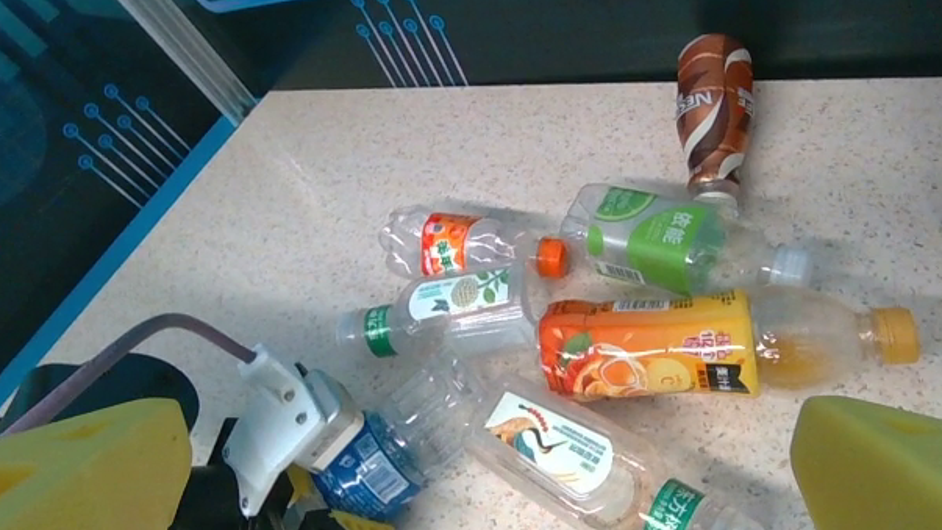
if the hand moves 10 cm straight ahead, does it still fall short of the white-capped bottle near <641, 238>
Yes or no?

Yes

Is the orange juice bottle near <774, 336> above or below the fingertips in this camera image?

The orange juice bottle near <774, 336> appears above the fingertips in the camera image.

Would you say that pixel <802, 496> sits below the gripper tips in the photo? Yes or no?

Yes.

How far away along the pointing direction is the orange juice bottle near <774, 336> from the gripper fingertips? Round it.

Roughly 19 cm.

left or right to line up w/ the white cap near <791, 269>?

Looks like right.

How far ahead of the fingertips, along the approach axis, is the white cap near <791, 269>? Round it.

24 cm ahead.

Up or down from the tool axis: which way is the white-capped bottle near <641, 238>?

Move down.

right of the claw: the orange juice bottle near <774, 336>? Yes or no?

Yes

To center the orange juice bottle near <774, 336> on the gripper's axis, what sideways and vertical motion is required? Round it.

Shift 16 cm to the right and 14 cm down.

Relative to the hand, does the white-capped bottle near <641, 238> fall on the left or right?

From what I can see, right.

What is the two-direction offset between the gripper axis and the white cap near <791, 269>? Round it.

In the tool frame, pointing the fingers straight at the white cap near <791, 269> calls for a shift of 19 cm to the right and 13 cm down.

